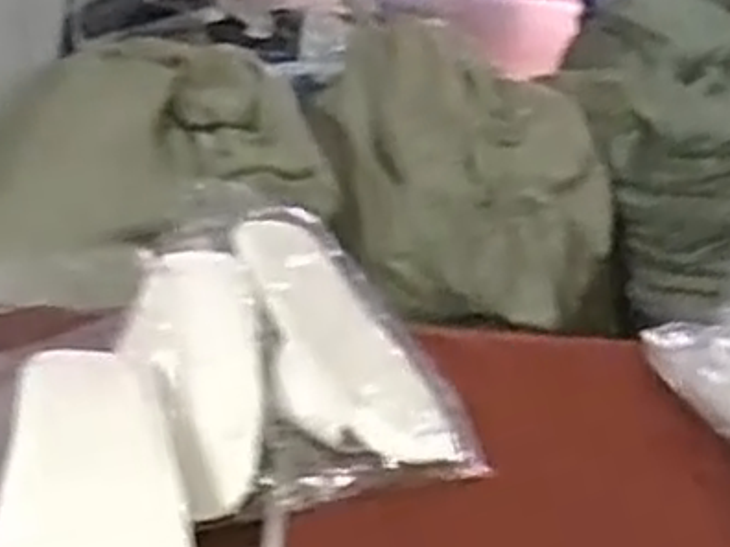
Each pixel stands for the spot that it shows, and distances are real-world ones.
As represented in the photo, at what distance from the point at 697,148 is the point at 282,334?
157.3 centimetres

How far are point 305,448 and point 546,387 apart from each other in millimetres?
204

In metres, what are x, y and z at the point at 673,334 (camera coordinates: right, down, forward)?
(0.244, 0.048, 1.023)

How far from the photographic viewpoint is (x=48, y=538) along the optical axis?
0.687m

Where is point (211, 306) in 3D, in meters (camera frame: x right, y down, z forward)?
(-0.103, 0.022, 0.869)

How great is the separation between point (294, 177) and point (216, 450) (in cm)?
114.0

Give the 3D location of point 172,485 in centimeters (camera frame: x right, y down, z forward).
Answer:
(-11.0, 12.1, 73.5)

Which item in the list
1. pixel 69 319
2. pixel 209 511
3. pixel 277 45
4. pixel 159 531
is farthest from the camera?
pixel 277 45

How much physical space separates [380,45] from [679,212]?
1.889 feet

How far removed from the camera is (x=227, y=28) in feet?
8.052

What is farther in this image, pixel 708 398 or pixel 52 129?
pixel 52 129

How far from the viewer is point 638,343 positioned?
0.988 metres

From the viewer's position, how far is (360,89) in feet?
7.211

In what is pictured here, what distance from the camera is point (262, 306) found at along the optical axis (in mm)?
881

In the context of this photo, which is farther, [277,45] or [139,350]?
[277,45]

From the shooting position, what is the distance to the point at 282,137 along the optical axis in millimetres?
1901

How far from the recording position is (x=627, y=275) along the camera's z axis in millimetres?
2208

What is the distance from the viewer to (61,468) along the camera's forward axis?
729mm

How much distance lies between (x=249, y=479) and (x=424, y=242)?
1087 mm

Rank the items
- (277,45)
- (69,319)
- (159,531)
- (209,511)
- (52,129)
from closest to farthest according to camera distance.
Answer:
(159,531)
(209,511)
(69,319)
(52,129)
(277,45)

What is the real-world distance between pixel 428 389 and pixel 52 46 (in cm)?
177.7

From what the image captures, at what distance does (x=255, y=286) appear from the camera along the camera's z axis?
88.7 cm

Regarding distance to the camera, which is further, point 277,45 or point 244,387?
point 277,45
